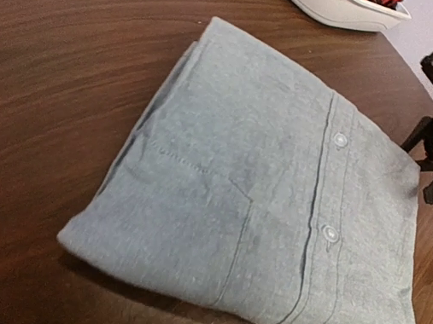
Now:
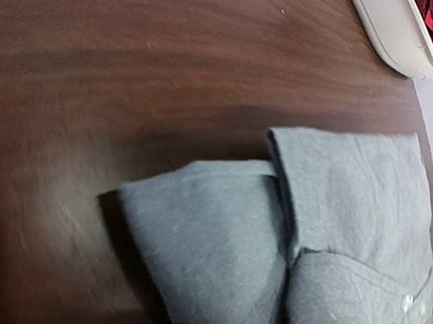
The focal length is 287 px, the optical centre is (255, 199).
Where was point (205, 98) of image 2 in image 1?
[144, 83]
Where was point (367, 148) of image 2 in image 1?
[257, 73]
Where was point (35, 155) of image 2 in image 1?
[59, 122]
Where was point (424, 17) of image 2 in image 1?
out of view
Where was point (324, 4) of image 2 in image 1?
[244, 3]
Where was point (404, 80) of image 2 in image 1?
[366, 36]
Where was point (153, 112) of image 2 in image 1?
[114, 96]
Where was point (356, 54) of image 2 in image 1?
[286, 27]
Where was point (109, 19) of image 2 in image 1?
[85, 63]
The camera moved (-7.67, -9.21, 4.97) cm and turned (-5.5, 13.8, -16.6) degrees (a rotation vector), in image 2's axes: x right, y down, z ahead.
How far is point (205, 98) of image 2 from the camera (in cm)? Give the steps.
In image 1: (144, 83)
Lens distortion: too large to triangulate
Depth ≈ 11.8 cm
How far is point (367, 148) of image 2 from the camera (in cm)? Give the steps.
In image 1: (257, 73)
Lens distortion: too large to triangulate
Depth ≈ 14.7 cm
